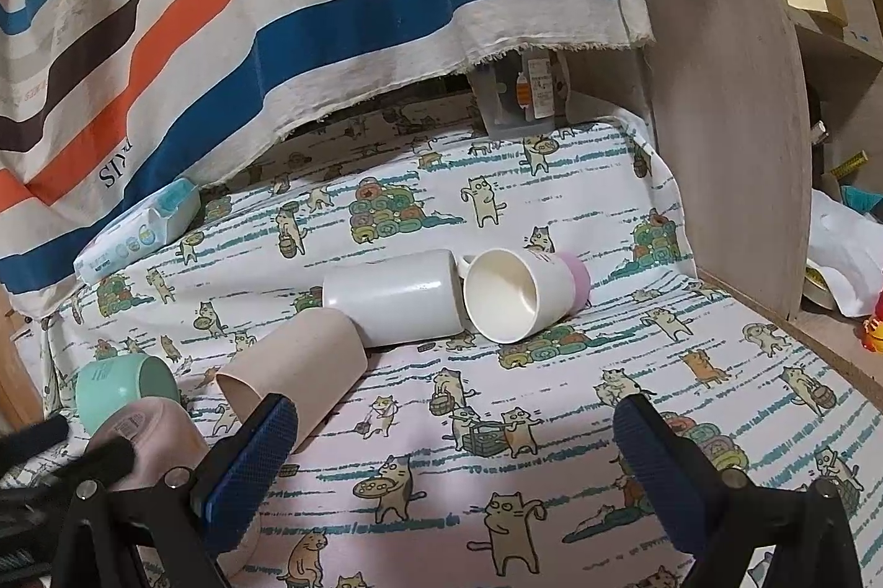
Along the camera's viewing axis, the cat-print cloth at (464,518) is 6.7 in out.
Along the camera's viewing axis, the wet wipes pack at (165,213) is 13.7 in out.
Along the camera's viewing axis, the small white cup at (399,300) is 12.0 in out.
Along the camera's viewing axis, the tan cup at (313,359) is 10.0 in out.
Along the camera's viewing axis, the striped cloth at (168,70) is 12.0 in out.
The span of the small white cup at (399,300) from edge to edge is 3.9 in.
